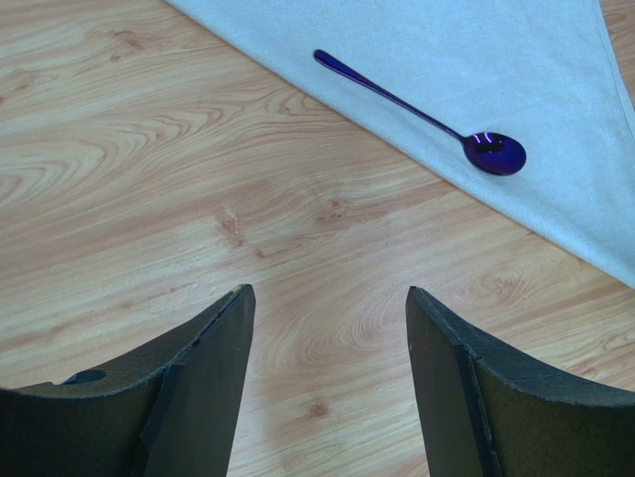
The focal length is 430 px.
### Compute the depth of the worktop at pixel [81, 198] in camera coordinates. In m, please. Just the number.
0.354

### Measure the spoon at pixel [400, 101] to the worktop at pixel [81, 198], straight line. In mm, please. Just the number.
285

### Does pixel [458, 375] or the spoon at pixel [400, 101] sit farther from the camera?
spoon at pixel [400, 101]

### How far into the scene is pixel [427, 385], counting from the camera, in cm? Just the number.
11.6

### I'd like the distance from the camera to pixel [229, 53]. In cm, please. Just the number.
37.5

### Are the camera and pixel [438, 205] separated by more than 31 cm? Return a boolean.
True

